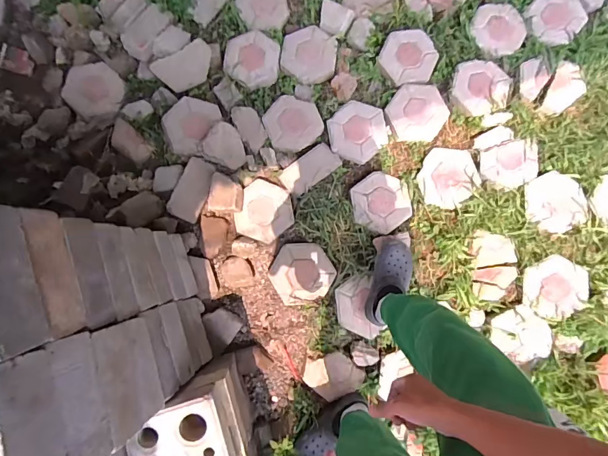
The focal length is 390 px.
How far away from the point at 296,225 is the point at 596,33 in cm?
121.5

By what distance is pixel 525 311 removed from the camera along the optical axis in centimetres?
124.5

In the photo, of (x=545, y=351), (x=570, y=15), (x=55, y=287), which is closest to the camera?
(x=55, y=287)

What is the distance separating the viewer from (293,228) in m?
1.286

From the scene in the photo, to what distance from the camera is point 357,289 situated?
125.6 centimetres

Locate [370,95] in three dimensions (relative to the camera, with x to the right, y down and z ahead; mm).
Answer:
(237, -469, 1389)

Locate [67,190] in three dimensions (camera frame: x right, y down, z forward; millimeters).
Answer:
(-793, -124, 1315)

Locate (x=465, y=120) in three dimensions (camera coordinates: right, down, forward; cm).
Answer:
(55.5, -36.9, 135.0)

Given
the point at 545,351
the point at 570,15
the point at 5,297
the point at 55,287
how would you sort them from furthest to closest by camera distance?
the point at 570,15
the point at 545,351
the point at 55,287
the point at 5,297

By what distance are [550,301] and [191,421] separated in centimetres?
111.6

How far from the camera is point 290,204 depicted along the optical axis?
1.304 metres

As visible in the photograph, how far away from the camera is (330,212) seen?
4.299 feet

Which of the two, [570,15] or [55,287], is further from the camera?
[570,15]

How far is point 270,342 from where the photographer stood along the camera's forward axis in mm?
1265

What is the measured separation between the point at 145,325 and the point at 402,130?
101.6 cm

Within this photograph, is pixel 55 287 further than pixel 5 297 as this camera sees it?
Yes

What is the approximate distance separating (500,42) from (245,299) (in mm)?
1237

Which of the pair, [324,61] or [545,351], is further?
[324,61]

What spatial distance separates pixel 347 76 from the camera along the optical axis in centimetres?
135.2

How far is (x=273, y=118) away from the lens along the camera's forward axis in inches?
53.86

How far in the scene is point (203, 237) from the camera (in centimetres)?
130.2

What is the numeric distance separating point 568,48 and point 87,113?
165.3 centimetres

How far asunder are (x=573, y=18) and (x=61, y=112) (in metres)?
1.783
